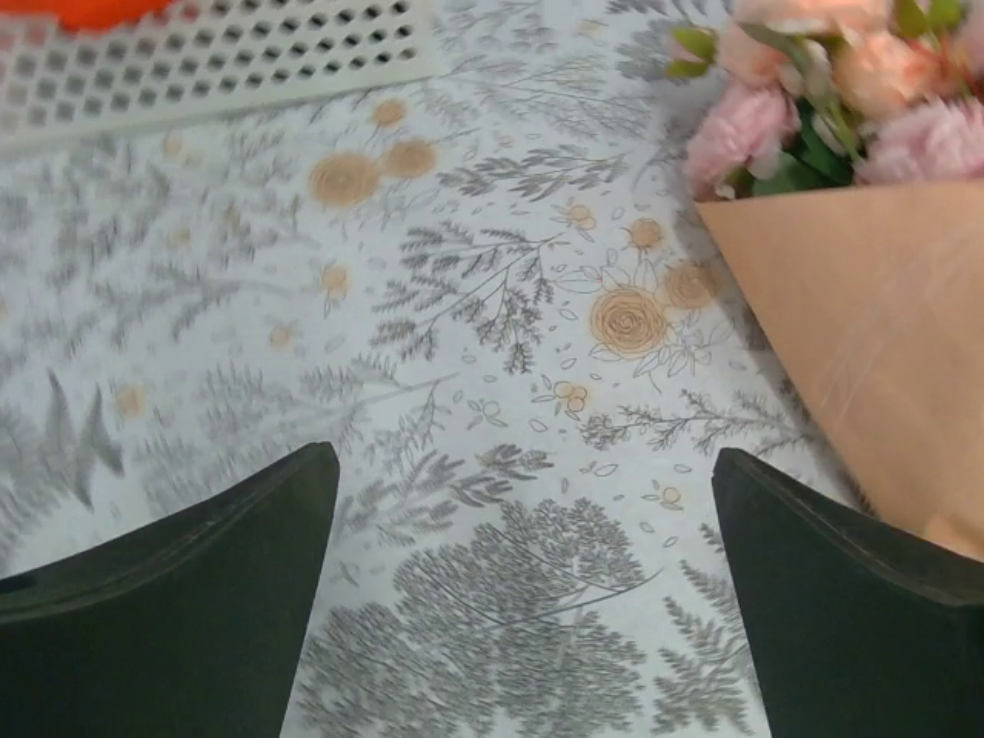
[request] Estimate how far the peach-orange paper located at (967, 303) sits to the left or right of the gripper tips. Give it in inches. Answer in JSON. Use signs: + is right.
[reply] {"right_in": 6.5}
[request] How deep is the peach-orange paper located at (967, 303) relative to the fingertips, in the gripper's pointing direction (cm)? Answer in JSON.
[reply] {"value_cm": 9.8}
